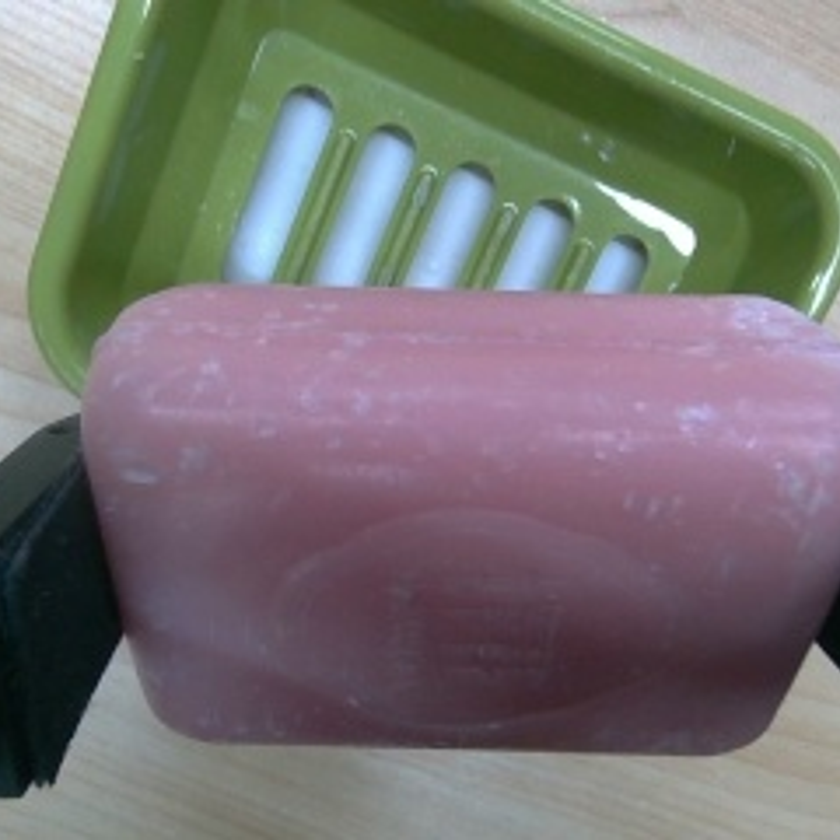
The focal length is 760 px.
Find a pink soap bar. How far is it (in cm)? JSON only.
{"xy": [488, 512], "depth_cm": 6.6}
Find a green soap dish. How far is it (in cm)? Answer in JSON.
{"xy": [467, 145], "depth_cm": 14.8}
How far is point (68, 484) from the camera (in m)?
0.07
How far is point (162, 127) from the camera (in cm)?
13.1
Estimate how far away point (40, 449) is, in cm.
7.6
